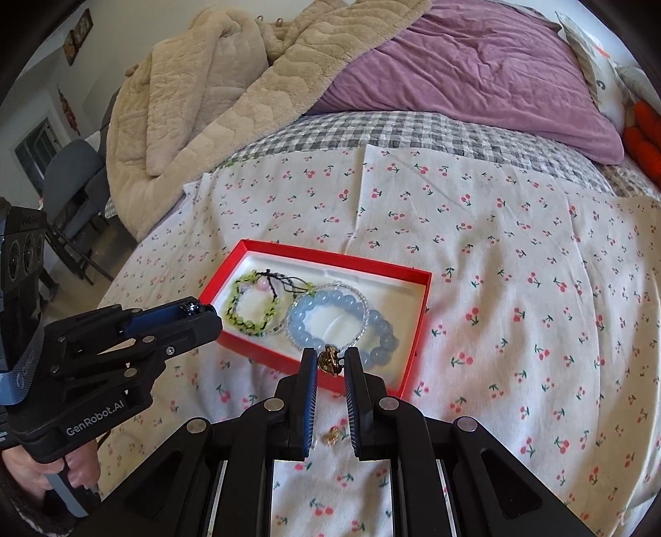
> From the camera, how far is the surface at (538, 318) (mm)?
I'd say 170 mm.
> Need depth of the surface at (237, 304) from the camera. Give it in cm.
Around 21.3 cm.
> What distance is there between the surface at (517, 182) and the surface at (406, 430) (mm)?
Estimated: 327 mm.
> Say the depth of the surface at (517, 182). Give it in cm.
23.8 cm.
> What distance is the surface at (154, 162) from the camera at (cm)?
It's roughly 49.3 cm from the lens.
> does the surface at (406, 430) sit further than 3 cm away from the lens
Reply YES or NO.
YES
